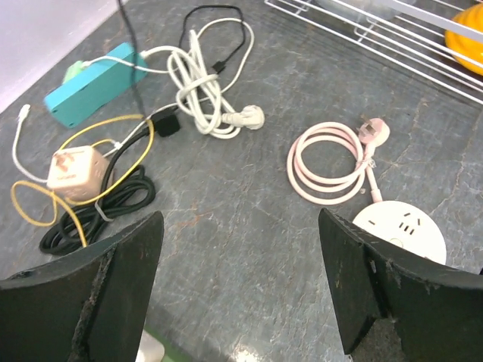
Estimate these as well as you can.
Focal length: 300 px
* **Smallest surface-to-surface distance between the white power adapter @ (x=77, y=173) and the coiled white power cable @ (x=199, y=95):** 9.8 centimeters
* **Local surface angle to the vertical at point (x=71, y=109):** 2 degrees
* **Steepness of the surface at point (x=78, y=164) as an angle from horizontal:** 6 degrees
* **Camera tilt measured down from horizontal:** 67 degrees
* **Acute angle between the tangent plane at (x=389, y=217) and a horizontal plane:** 0 degrees
